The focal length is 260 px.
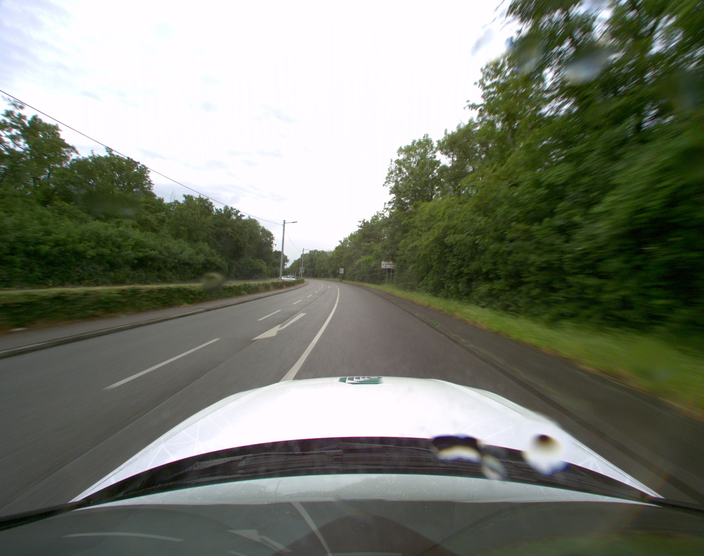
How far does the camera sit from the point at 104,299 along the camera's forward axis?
28.1 ft

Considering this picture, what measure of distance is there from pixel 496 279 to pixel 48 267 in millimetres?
33475

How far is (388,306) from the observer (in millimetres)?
13938

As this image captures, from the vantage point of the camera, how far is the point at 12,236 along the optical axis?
18896 mm

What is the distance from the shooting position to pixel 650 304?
17.3 feet

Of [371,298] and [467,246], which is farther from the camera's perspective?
[371,298]

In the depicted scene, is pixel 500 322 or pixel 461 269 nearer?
pixel 500 322

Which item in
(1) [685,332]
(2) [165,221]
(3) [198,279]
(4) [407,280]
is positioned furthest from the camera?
(3) [198,279]

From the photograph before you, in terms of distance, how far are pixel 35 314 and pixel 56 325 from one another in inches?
19.3

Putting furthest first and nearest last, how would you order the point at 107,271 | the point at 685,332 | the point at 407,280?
the point at 107,271
the point at 407,280
the point at 685,332

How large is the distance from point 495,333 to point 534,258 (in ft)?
9.03

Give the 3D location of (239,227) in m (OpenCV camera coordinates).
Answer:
(-27.22, -11.12, 61.05)

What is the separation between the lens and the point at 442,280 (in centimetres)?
1733

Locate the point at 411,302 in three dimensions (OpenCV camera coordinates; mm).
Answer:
(3152, 1485, 15168)

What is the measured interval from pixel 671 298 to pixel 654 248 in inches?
49.2

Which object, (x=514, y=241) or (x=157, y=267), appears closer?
(x=514, y=241)

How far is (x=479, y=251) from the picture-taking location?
465 inches

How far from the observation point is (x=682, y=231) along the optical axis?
4.53 m

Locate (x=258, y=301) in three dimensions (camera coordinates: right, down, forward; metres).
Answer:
(-6.37, 1.61, 16.96)

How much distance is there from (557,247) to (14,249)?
3456 centimetres

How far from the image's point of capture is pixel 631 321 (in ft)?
19.8

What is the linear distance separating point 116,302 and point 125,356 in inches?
221

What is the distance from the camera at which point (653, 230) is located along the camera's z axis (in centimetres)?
514
